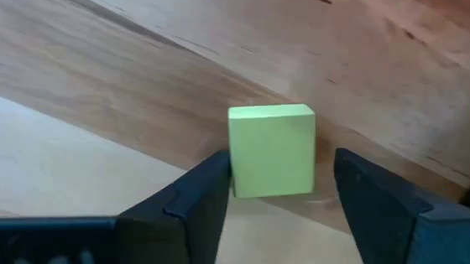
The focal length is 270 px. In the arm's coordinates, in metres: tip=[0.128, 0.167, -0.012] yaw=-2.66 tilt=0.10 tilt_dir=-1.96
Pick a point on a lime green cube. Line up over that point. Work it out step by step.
Lime green cube: at (271, 149)
Spot straight below the gripper: (286, 160)
Error right in the picture ≈ -0.007 m
Error up in the picture ≈ 0.010 m
Picture right, in the arm's axes = (cos(yaw), sin(yaw)) = (cos(-2.66), sin(-2.66)) = (-0.886, -0.463)
Picture up, in the arm's axes = (-sin(yaw), cos(yaw)) = (0.463, -0.886)
Move = error right · picture right + error up · picture up = -0.007 · (-0.886, -0.463) + 0.010 · (0.463, -0.886) = (0.011, -0.006) m
Target = tip + move = (0.128, 0.167) + (0.011, -0.006) = (0.139, 0.161) m
Length of the move = √(0.011² + (-0.006)²) = 0.013 m
Already lined up (within 0.02 m)? 0.013 < 0.02, so yes
